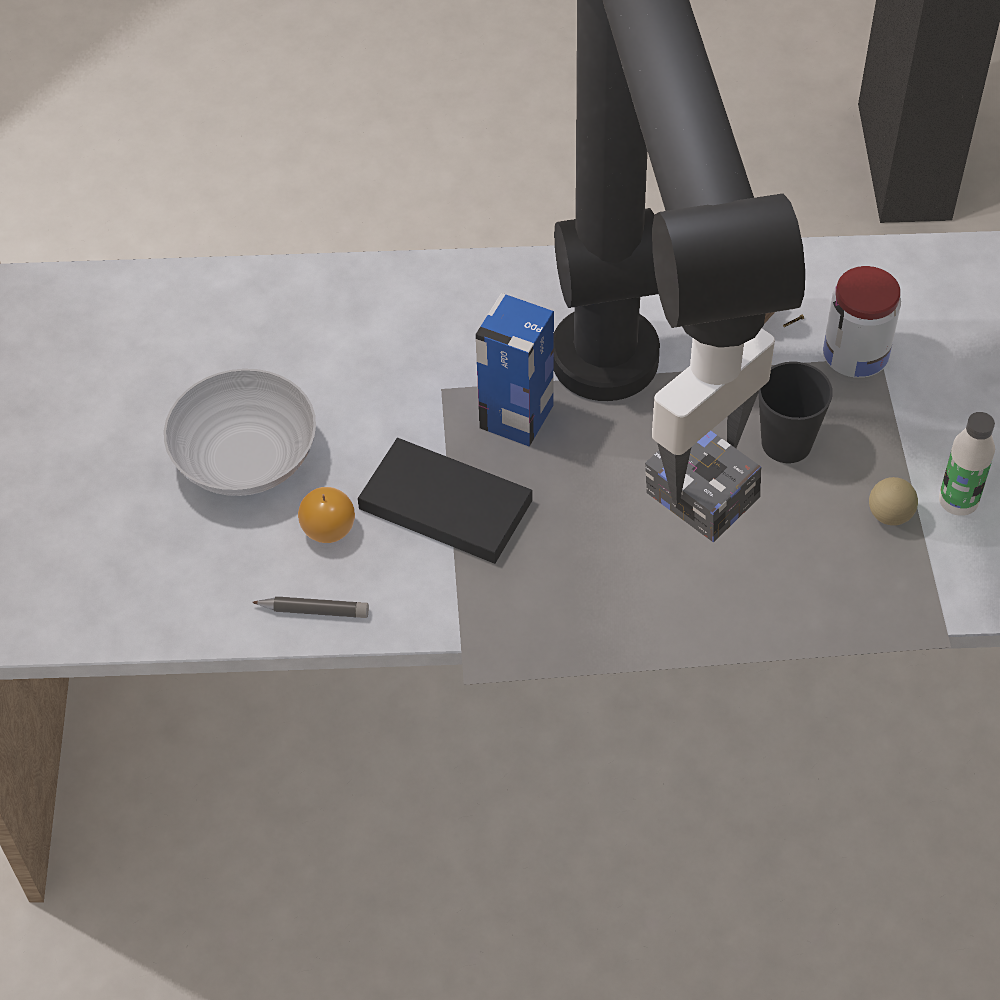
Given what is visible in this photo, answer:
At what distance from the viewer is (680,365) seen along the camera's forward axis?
2.513m

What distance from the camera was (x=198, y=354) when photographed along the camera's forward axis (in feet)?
8.326

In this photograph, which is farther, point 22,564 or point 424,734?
point 424,734

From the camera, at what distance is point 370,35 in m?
3.785

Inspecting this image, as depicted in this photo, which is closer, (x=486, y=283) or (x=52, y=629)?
(x=52, y=629)

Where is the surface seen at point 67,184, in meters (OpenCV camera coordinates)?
(-0.773, -0.564, 3.573)

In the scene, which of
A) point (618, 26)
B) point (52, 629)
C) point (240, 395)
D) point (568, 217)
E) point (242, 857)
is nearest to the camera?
point (618, 26)

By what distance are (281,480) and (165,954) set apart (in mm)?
767

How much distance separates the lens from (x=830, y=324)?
2.455 m

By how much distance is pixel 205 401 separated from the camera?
8.034 feet

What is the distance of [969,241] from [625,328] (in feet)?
1.726

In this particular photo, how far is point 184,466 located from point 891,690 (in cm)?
114.8

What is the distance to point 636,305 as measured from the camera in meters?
2.402

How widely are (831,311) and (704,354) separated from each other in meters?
0.656

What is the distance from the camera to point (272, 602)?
230.2 cm

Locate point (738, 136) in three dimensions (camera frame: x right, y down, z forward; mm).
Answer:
(431, -657, 3612)

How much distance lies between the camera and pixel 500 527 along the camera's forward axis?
234.6cm

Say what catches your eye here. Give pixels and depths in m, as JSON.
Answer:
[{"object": "box", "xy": [515, 368], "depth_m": 2.330}, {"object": "cup", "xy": [792, 410], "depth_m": 2.434}]
